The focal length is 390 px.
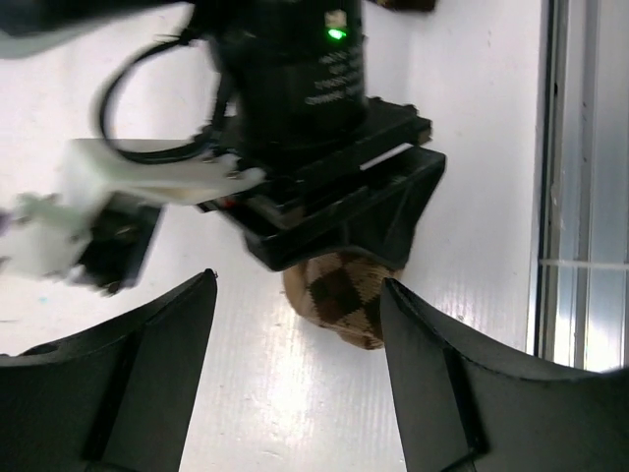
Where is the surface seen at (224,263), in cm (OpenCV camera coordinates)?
(-6.4, 1.8, 27.7)

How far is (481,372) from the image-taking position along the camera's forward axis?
0.063 meters

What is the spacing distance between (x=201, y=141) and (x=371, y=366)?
0.613 feet

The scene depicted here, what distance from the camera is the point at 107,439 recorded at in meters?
0.073

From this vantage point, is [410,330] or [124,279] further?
[124,279]

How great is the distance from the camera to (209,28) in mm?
128

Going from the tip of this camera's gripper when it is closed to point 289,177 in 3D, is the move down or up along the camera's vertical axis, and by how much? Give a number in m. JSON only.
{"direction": "up", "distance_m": 0.038}

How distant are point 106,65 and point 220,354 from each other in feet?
0.797

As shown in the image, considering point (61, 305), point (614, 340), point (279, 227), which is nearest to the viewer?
point (279, 227)

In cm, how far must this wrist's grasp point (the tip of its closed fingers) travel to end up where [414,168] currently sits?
7.2

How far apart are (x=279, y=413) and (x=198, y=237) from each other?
137 millimetres

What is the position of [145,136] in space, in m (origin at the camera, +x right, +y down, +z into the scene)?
(-0.128, -0.079, 0.294)

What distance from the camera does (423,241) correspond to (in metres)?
0.260

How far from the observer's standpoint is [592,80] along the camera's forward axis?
9.97 inches

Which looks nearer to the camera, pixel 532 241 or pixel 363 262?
pixel 363 262

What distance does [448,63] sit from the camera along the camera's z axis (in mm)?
267

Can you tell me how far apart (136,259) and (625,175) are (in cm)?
29.0

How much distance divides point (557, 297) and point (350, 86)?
0.661ft

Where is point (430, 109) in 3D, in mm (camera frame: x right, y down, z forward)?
(82, -90, 267)

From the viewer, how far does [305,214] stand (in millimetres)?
134

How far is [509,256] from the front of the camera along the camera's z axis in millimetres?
253

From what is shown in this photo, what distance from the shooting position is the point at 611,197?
0.805 feet

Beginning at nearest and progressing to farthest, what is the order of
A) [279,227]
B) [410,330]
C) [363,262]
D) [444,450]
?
1. [444,450]
2. [410,330]
3. [279,227]
4. [363,262]

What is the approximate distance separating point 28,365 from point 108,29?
1.094 feet

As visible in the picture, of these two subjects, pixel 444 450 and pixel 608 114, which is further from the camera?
pixel 608 114

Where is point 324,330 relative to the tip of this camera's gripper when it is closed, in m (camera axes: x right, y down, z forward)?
(0.014, 0.046, 0.115)

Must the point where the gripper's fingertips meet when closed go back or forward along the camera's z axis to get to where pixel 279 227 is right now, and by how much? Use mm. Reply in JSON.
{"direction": "back", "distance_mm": 19}
